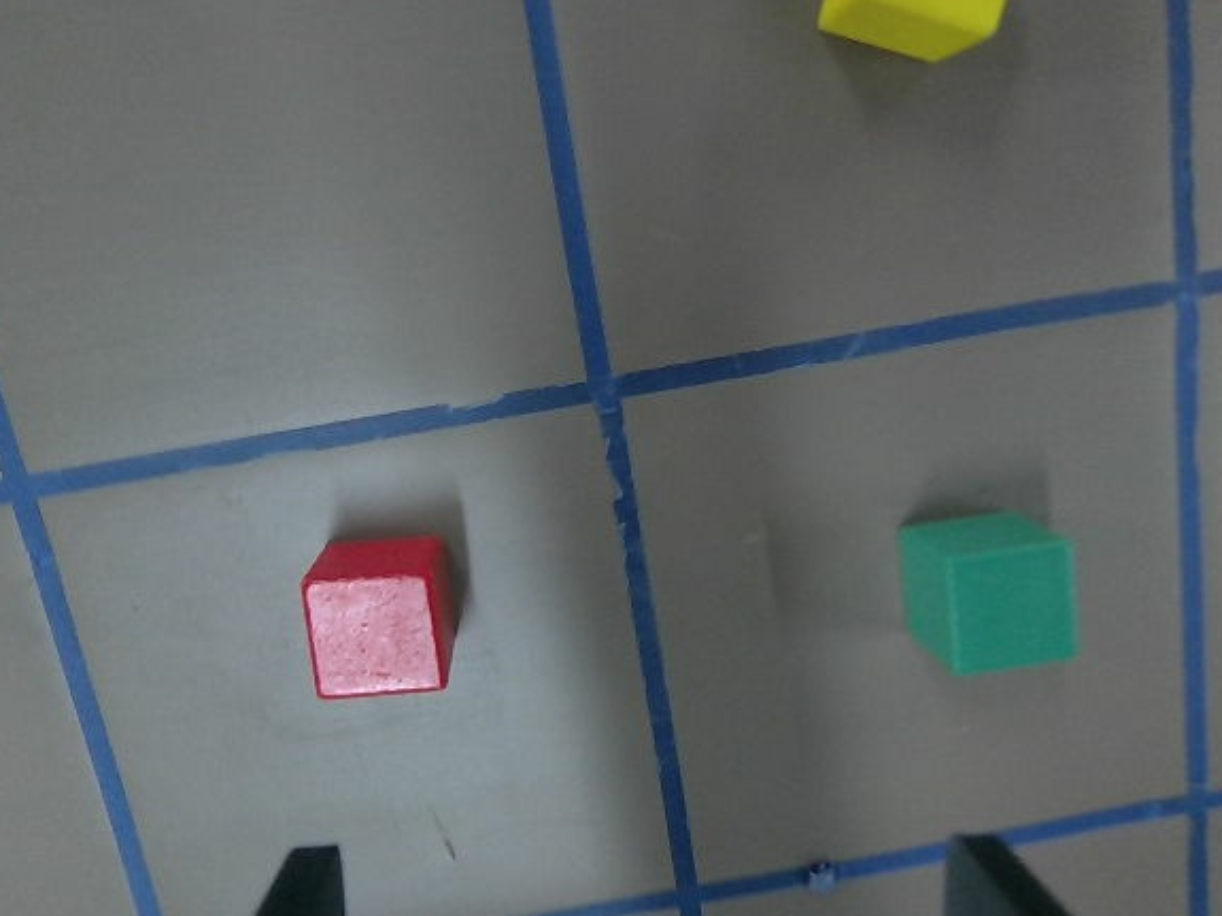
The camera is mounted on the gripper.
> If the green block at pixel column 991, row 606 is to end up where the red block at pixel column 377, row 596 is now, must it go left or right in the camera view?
Left
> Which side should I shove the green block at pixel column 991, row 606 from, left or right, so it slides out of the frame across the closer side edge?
Left
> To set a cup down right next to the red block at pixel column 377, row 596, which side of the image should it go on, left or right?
Left
